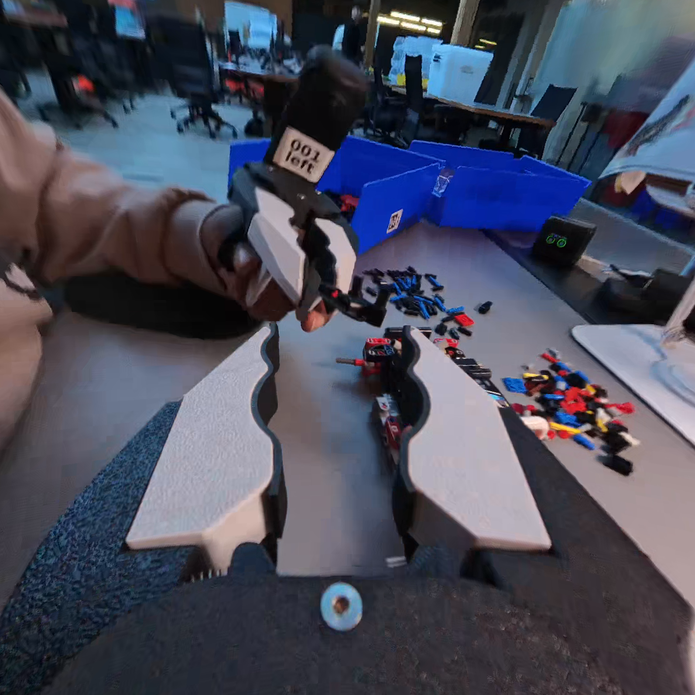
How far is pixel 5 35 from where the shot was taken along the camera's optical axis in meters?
2.613

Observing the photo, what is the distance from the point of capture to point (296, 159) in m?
0.274

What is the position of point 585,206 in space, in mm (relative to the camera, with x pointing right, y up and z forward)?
(2926, 1722, 4445)

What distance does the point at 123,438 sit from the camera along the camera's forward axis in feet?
0.733

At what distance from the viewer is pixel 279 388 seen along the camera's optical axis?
0.280 meters

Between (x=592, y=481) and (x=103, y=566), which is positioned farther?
(x=592, y=481)

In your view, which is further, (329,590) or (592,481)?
(592,481)

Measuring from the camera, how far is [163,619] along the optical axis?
4.6cm

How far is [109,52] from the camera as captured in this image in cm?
406.3

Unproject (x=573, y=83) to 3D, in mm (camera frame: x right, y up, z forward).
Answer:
(2899, 3376, 4698)

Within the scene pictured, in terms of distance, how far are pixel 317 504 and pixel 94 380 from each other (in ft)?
0.625

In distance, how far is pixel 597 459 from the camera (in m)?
0.272

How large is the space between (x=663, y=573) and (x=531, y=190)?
0.617 m

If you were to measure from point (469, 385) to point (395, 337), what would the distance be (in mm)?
211

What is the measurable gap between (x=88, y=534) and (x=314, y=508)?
162 mm

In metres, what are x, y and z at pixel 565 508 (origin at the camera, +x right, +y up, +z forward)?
(0.041, -0.031, 0.066)

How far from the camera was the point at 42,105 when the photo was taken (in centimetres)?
370.2

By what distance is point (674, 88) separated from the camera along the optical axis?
39.7 centimetres

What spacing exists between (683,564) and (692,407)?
7.34 inches

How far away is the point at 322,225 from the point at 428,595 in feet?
0.738

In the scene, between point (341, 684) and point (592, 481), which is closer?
point (341, 684)
